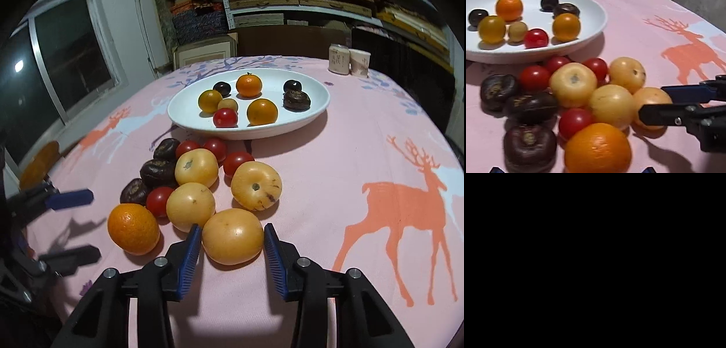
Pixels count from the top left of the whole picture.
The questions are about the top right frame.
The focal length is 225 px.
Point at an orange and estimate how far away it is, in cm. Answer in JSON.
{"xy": [597, 155], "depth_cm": 13.7}
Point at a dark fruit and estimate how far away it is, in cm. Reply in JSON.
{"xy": [530, 148], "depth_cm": 15.8}
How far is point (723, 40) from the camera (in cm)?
36.7
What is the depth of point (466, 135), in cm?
18.2
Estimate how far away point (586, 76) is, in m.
0.20
